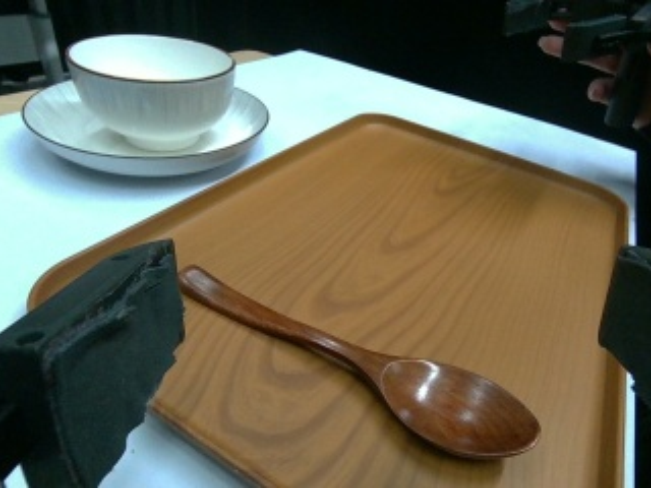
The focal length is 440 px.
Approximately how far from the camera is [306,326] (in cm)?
21.3

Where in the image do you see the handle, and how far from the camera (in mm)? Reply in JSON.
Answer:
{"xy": [267, 318], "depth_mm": 218}

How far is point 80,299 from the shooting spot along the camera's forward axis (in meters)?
0.064

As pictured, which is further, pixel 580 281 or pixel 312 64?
pixel 312 64

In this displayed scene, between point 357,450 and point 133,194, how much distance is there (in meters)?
0.231

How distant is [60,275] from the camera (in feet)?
0.737

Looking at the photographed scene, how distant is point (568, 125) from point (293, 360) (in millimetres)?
596

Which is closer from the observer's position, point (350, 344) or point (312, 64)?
point (350, 344)

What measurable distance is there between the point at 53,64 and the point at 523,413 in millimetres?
1944

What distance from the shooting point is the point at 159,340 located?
0.250 feet

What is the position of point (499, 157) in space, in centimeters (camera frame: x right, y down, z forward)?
(17.2, -8.5, 42.6)

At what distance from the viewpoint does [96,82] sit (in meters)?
0.292

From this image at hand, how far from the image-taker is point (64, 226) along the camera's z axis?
0.273 m

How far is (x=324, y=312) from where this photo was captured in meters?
0.235

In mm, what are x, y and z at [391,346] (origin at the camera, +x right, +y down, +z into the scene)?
(33, 52, 220)

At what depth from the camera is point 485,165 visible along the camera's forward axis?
1.384ft

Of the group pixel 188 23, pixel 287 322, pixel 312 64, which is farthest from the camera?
pixel 188 23

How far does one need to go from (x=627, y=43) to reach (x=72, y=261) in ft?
1.205
